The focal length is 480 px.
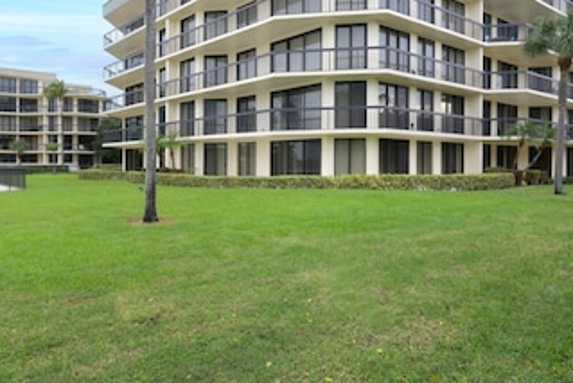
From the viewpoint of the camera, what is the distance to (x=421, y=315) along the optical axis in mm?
5903

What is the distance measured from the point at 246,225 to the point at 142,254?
3.75 m

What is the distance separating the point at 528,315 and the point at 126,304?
457cm

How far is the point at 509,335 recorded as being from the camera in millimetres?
5419

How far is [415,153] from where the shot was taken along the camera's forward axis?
2857 cm

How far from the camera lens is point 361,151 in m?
26.1

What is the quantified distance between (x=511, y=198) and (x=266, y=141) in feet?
42.0

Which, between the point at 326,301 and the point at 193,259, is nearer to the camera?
the point at 326,301

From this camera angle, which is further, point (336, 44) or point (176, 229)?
point (336, 44)

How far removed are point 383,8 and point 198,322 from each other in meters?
23.1

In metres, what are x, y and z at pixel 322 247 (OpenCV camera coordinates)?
(0.58, 1.02, 9.47)

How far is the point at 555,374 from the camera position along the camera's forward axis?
457 cm

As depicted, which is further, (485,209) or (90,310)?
(485,209)

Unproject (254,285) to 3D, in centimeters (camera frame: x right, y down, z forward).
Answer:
(-50, 127, 682)

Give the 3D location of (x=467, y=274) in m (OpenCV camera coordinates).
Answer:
(2.56, 1.18, 7.87)

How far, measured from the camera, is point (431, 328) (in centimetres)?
552

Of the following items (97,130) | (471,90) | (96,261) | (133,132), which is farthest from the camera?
(97,130)

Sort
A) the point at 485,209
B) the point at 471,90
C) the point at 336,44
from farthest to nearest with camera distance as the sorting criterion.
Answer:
1. the point at 471,90
2. the point at 336,44
3. the point at 485,209

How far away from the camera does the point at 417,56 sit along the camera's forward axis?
84.6 feet

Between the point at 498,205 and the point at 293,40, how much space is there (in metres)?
14.9

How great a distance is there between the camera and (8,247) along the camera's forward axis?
8.57 m

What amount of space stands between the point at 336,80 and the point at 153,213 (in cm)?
1615

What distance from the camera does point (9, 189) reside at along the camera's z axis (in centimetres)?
2677
